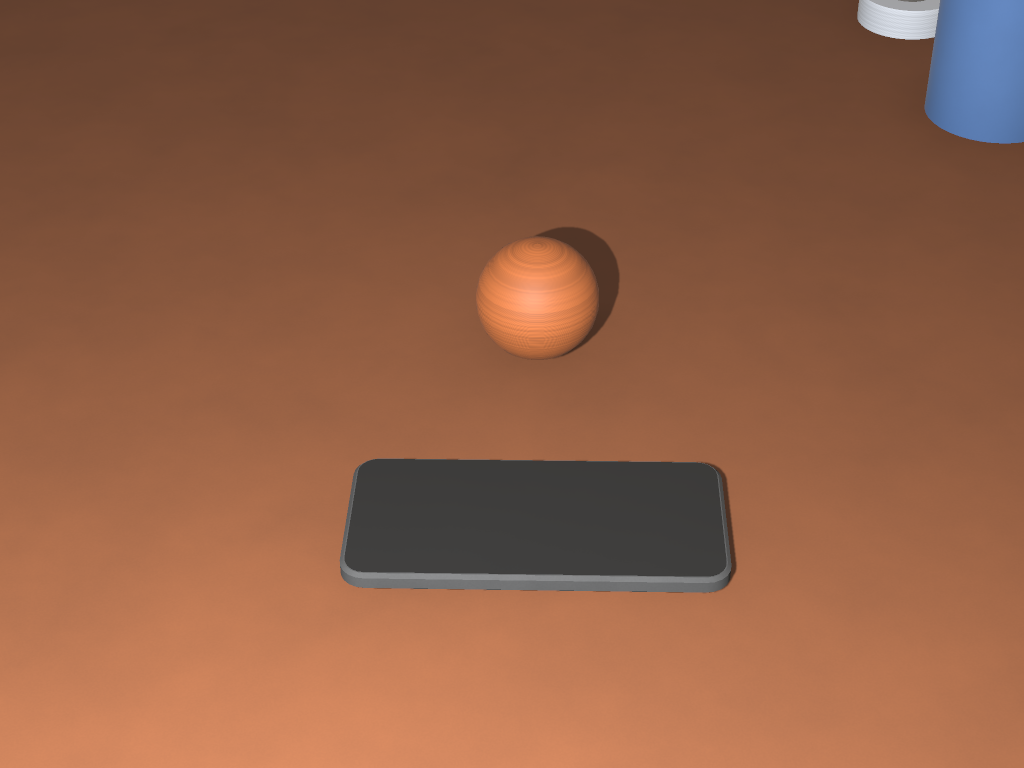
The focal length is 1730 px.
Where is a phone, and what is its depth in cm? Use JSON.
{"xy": [536, 526], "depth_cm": 69.4}
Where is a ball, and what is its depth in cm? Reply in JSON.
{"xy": [537, 298], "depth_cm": 76.4}
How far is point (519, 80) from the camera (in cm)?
103.7
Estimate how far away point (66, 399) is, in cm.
78.0
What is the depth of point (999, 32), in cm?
93.1
